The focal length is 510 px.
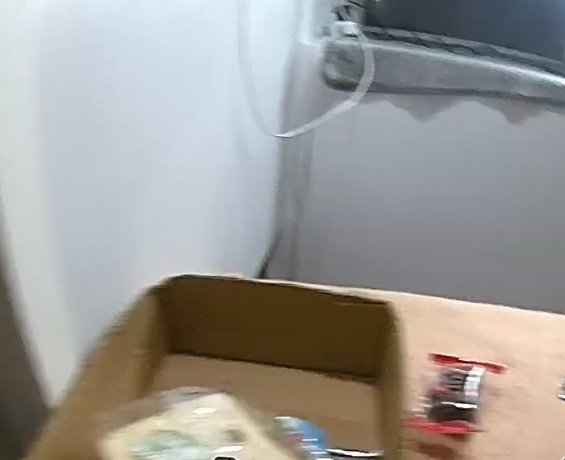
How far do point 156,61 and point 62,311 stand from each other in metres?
0.18

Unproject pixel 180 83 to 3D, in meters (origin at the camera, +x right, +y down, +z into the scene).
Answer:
(-0.082, -0.113, 0.377)

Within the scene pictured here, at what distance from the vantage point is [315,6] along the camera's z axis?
824 mm

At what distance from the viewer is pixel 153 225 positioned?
368mm

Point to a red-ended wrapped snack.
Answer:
(452,397)

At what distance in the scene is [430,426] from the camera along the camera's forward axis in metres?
0.28

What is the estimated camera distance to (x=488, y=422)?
296 millimetres

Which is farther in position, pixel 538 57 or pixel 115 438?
pixel 538 57

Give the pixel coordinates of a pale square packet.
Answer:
(200, 451)

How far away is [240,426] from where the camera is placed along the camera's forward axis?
0.24 meters

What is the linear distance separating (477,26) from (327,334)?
137.6 cm

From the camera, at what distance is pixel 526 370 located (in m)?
0.35

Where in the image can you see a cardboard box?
(390,443)

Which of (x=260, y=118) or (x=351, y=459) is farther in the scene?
(x=260, y=118)

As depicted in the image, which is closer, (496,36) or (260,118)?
(260,118)

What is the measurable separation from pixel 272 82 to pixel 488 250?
0.46m

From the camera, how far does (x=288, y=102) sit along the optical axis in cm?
78.9

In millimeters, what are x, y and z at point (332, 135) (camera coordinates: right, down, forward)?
(76, -153, 810)

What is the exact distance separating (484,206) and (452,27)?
33.80 inches

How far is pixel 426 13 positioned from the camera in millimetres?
1411
